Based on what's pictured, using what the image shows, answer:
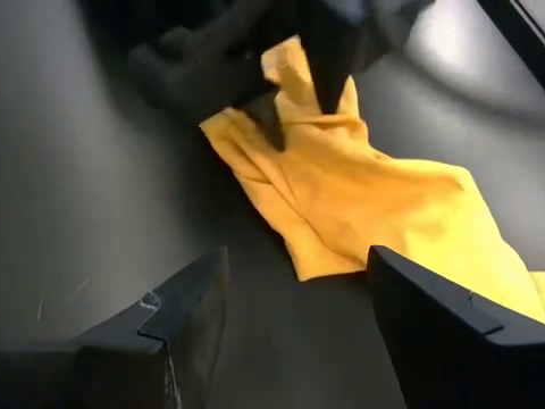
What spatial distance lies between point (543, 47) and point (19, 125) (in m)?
0.53

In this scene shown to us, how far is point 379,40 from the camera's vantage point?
178 mm

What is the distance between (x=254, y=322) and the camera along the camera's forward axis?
25.7cm

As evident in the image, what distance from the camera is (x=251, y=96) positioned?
219 mm

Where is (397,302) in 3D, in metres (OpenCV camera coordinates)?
(0.030, 0.023, 0.087)

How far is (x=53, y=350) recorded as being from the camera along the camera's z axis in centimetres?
3.6

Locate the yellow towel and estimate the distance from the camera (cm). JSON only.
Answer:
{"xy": [366, 205], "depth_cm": 27.2}

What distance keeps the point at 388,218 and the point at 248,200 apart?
10.7 cm

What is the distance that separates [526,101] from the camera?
39.2 centimetres

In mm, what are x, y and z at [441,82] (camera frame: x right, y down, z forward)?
(174, -126, 380)

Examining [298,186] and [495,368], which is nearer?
[495,368]

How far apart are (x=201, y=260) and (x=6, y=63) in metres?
0.32

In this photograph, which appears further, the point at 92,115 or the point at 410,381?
the point at 92,115

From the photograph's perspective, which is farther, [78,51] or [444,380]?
[78,51]

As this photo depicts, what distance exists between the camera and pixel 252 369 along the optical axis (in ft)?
0.80

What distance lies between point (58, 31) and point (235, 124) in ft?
0.64

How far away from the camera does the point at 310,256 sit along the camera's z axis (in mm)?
273

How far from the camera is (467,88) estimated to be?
0.38 m
